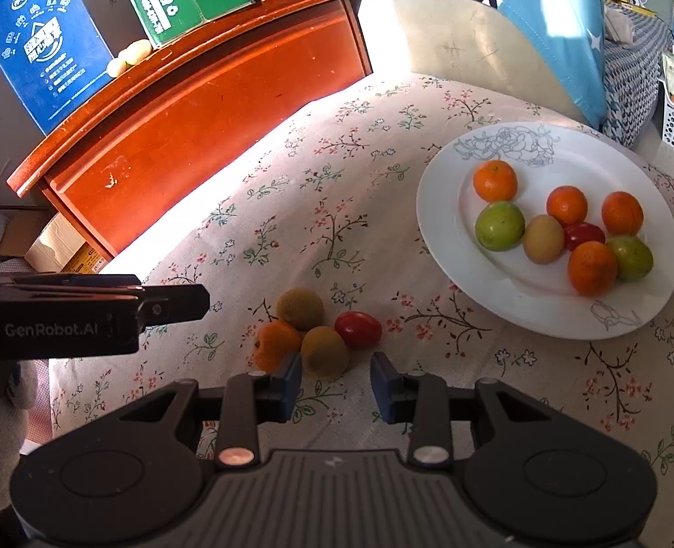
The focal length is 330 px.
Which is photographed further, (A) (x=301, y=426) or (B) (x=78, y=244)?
(B) (x=78, y=244)

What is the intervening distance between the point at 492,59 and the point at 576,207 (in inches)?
8.65

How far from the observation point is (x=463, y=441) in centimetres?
12.9

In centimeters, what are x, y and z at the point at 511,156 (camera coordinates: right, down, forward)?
(14.5, -9.8, 23.5)

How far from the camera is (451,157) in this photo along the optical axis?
0.799 feet

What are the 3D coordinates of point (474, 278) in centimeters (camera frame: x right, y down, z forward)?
(7.9, 0.2, 17.9)

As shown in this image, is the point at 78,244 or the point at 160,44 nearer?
the point at 160,44

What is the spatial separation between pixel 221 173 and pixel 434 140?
0.246 m

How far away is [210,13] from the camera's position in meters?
0.247

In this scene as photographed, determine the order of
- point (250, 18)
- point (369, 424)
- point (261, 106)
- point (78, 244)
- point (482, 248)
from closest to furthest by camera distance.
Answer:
point (369, 424), point (482, 248), point (250, 18), point (261, 106), point (78, 244)

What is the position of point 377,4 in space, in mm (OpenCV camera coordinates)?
(55, -360, 330)

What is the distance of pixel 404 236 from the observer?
0.755ft

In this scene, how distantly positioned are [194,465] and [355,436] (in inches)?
4.86

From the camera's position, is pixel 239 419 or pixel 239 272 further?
pixel 239 272

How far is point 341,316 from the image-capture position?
19.0 centimetres

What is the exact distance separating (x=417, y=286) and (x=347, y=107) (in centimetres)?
27.3

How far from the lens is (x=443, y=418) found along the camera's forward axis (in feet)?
0.227

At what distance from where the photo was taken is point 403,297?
0.661ft

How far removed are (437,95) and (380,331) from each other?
291 millimetres

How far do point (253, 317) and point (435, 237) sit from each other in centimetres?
13.5

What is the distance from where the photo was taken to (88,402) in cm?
21.7

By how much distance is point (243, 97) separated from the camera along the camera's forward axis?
1.146ft

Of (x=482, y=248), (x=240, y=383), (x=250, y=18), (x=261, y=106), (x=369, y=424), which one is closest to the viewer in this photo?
(x=240, y=383)
